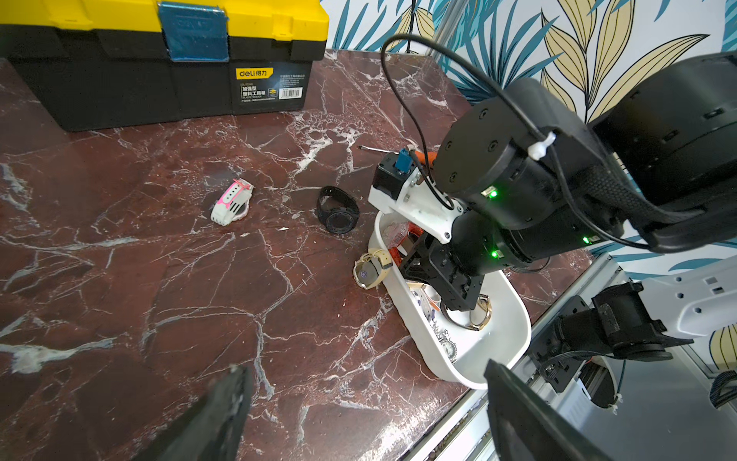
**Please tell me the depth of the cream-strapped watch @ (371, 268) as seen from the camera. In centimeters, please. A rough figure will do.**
About 33 cm from the camera.

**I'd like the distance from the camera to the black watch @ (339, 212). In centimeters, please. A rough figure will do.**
Looks like 36 cm.

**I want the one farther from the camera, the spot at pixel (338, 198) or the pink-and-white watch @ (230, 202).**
the spot at pixel (338, 198)

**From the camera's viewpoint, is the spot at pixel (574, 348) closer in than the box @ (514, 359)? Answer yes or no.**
no

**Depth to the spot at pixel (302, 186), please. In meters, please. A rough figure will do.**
It's 0.41 m away.

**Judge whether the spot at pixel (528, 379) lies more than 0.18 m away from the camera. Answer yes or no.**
yes

